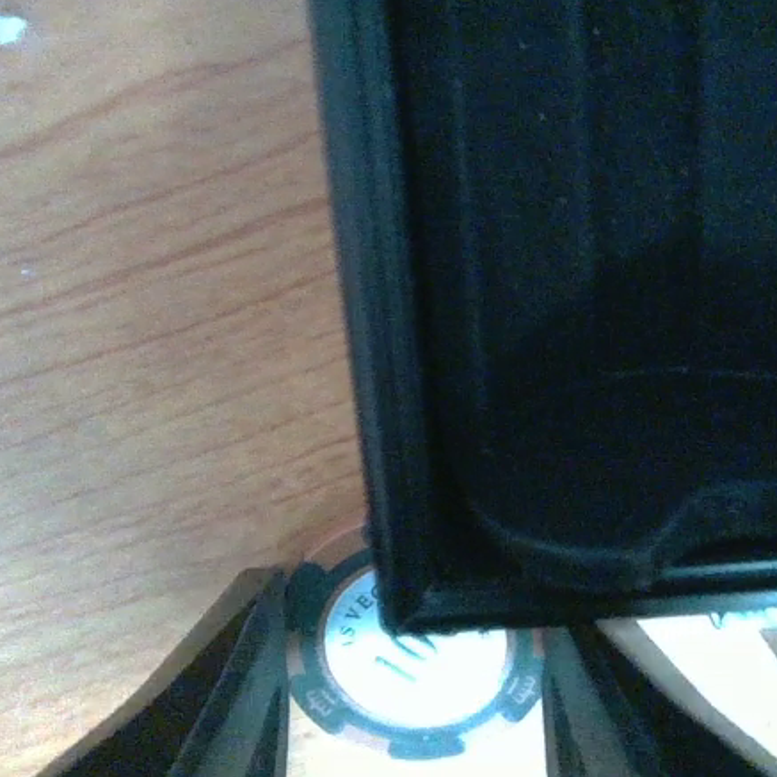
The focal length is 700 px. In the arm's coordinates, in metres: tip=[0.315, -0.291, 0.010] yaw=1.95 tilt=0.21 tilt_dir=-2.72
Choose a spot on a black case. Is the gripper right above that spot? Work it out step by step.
Black case: at (658, 178)
Spot straight below the gripper: (418, 611)
Gap right in the picture ≈ 0.025 m
Gap up in the picture ≈ 0.058 m
Picture right, in the arm's axes = (cos(yaw), sin(yaw)) = (cos(1.95), sin(1.95)) = (-0.370, 0.929)
Picture up, in the arm's axes = (-sin(yaw), cos(yaw)) = (-0.929, -0.370)
Move = gap right * picture right + gap up * picture up = 0.025 * (-0.370, 0.929) + 0.058 * (-0.929, -0.370) = (-0.063, 0.002) m
Target = tip + move = (0.315, -0.291) + (-0.063, 0.002) = (0.252, -0.289) m
Length of the move = sqrt((-0.063)^2 + 0.002^2) = 0.063 m
Lined up (within 0.02 m)? 0.063 >= 0.02, so no
